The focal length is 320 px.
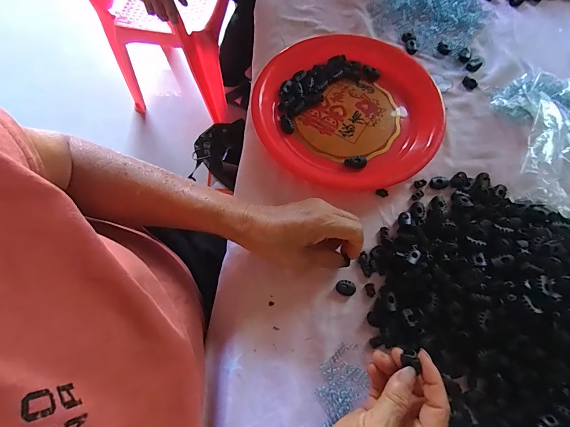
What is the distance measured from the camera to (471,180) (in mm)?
421

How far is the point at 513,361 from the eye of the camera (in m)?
0.324

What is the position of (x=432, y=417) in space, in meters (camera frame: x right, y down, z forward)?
(0.121, 0.168, 0.266)

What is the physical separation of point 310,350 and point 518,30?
597 mm

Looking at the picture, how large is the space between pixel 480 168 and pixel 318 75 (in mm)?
262

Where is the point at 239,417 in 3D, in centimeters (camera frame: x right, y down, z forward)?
(-4.7, 21.0, 33.3)

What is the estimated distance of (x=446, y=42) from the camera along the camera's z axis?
0.511 meters

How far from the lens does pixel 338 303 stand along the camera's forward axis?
0.373 m

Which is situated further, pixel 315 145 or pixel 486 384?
pixel 315 145

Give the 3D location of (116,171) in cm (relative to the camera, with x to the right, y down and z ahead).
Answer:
(-17.5, -4.4, 33.5)

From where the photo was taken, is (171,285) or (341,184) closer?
(171,285)

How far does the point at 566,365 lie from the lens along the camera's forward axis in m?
0.314

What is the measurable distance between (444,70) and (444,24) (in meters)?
0.088

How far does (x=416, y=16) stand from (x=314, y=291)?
477 millimetres

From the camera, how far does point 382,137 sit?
448 millimetres

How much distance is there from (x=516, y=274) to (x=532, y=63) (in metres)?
0.366

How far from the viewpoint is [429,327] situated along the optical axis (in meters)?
0.338

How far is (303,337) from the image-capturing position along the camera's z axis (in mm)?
360

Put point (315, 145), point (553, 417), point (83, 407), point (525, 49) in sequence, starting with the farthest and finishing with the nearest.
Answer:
point (525, 49) > point (315, 145) > point (553, 417) > point (83, 407)

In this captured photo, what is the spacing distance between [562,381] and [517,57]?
0.457 meters

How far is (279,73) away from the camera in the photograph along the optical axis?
47.6cm

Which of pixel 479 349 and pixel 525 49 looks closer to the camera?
pixel 479 349

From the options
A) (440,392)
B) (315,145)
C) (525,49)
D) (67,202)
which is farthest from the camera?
(525,49)
